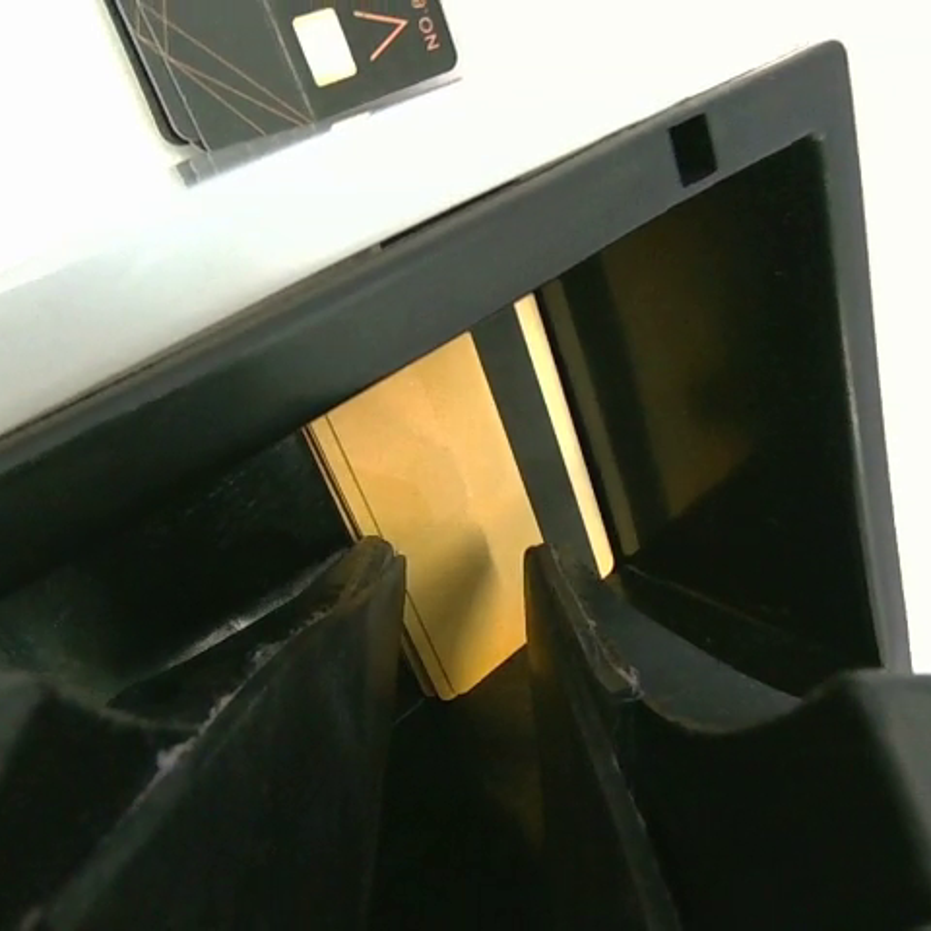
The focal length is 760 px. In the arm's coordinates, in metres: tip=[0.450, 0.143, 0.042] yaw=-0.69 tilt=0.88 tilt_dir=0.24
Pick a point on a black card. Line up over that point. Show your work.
Black card: pixel (233, 72)
Spot straight below the gripper: (408, 529)
Error right in the image ~ -0.035 m
Error up in the image ~ 0.086 m
Image right, in the arm's axes = (cos(yaw), sin(yaw)) = (cos(-0.69), sin(-0.69)) = (0.771, -0.637)
Image up, in the arm's axes = (-sin(yaw), cos(yaw)) = (0.637, 0.771)
Move = error right * image right + error up * image up = -0.035 * (0.771, -0.637) + 0.086 * (0.637, 0.771) = (0.028, 0.089) m
Target = tip + move = (0.450, 0.143) + (0.028, 0.089) = (0.478, 0.232) m
Distance to move = sqrt(0.028**2 + 0.089**2) = 0.093 m
Lined up to begin with (within 0.02 m)? 0.093 >= 0.02, so no
